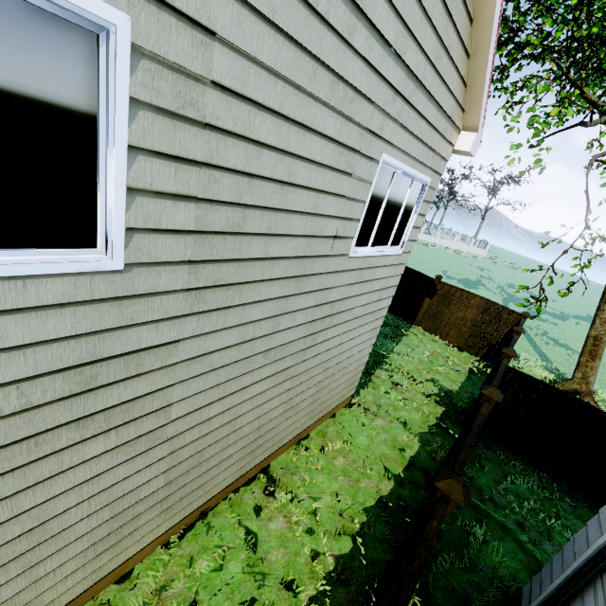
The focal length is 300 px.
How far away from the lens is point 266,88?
2303 mm

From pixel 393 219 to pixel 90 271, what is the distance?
14.5ft

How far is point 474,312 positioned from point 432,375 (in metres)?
4.09

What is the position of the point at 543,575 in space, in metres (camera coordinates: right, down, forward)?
(3.22, 3.65, 4.07)

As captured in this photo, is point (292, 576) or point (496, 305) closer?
point (292, 576)

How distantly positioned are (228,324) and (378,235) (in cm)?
299

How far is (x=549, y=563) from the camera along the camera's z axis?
13.4 feet

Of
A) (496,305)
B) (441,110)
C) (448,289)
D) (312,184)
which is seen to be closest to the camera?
(312,184)

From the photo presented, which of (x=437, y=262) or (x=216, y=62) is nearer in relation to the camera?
(x=216, y=62)

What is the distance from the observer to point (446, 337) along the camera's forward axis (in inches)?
527

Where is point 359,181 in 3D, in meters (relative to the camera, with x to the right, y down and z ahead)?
(0.70, -1.51, 3.77)

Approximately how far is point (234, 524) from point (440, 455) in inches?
187

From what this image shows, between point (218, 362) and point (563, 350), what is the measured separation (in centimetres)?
2128

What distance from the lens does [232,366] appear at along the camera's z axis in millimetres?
3504

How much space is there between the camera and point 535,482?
684 centimetres

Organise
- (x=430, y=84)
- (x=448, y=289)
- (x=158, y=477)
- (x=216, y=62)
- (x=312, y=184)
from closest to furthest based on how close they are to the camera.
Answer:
(x=216, y=62) < (x=312, y=184) < (x=158, y=477) < (x=430, y=84) < (x=448, y=289)

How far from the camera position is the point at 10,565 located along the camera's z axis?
2.47 metres

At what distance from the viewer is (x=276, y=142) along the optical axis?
8.47 ft

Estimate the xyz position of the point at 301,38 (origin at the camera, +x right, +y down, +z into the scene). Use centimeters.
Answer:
(-1, -203, 233)

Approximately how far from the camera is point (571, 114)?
501cm

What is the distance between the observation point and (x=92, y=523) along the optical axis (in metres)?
2.94

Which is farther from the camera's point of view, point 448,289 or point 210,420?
point 448,289

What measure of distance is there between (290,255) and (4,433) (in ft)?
8.78
